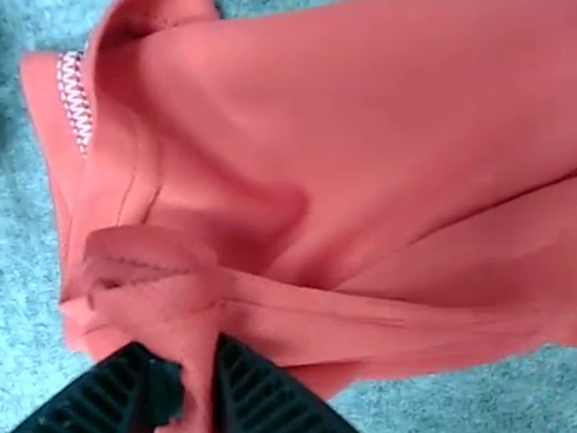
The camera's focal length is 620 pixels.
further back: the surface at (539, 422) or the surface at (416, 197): The surface at (539, 422).
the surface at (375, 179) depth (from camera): 16.8 centimeters.
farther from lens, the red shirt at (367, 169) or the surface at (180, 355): The red shirt at (367, 169).
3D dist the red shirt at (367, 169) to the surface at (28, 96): 9.0 centimeters.
